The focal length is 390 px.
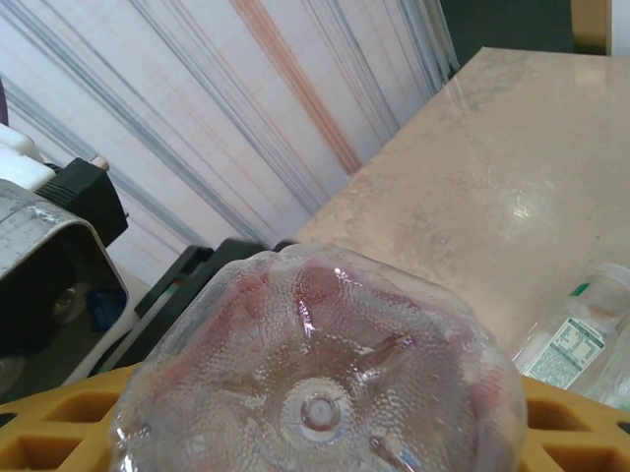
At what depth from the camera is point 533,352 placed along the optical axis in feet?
1.017

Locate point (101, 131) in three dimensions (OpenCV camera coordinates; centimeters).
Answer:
(-27.9, -13.6, 50.9)

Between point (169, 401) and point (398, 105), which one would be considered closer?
point (169, 401)

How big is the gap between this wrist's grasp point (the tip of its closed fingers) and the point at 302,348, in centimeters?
3.3

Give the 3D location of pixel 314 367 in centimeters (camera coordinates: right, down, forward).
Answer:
(0.0, 2.2, 6.3)

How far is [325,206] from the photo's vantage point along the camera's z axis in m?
0.653

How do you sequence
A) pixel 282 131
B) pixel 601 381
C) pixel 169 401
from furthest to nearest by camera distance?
1. pixel 282 131
2. pixel 601 381
3. pixel 169 401

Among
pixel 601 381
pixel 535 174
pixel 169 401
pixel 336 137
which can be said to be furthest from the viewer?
pixel 336 137

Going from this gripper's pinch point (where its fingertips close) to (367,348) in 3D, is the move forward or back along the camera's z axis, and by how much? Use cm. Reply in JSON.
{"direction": "back", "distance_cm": 2.9}

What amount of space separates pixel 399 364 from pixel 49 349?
0.084 m

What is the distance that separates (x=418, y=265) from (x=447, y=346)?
44.2cm

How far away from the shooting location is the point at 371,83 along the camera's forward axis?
26.55 inches

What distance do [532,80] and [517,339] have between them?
40.7 centimetres

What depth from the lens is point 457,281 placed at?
452 mm

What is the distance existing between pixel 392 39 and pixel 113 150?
0.479 m

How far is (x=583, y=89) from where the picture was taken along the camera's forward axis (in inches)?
20.34

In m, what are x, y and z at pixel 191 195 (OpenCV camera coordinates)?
(-0.190, -0.060, 0.607)

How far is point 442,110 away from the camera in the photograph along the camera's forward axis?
64.1 centimetres

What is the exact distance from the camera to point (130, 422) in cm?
6.1

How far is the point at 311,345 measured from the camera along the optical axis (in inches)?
2.56

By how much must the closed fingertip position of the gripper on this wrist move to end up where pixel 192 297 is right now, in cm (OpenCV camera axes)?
(-4.2, -1.2, 3.9)

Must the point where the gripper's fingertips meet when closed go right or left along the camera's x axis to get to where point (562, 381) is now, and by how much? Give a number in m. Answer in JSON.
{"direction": "right", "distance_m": 0.187}

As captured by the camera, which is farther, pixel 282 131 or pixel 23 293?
pixel 282 131

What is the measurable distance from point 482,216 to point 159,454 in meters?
0.490

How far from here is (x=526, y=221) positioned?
0.450 meters
